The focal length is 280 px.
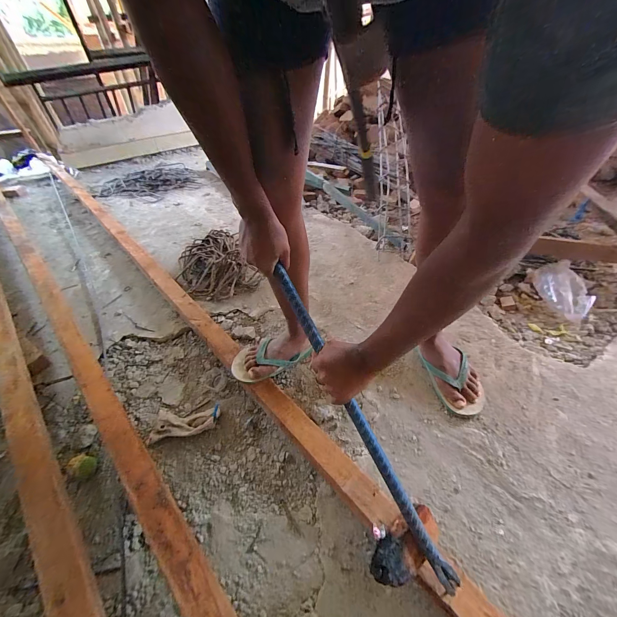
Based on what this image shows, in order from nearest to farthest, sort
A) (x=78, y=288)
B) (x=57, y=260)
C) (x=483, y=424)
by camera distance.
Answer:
(x=483, y=424) < (x=78, y=288) < (x=57, y=260)

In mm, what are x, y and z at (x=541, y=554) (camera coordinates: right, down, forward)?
(406, 430, 496)

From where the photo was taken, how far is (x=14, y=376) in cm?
72.3

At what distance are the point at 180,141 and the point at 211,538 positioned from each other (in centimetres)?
263.1

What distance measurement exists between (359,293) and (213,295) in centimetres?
53.3

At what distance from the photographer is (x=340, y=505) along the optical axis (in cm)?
56.7

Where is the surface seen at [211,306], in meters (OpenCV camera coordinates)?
(-0.349, -0.009, 1.026)

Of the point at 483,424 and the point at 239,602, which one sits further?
the point at 483,424

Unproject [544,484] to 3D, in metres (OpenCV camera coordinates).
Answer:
(0.469, 0.351, 0.565)

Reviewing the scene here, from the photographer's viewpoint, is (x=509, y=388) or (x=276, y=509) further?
(x=509, y=388)

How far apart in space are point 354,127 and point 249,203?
1890 millimetres

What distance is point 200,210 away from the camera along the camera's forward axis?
1.569m

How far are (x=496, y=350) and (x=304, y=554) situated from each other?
691 mm

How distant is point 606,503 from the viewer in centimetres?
53.9

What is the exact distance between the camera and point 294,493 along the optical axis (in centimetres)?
59.8

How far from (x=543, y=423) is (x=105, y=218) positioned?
6.242 feet

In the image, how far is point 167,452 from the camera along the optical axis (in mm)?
679

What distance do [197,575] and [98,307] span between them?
916mm

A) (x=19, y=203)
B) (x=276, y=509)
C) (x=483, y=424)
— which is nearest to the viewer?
(x=276, y=509)

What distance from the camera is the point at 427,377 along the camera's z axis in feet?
2.472

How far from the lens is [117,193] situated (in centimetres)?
173.6

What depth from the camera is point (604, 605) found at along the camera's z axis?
0.451 meters

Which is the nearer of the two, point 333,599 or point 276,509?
point 333,599
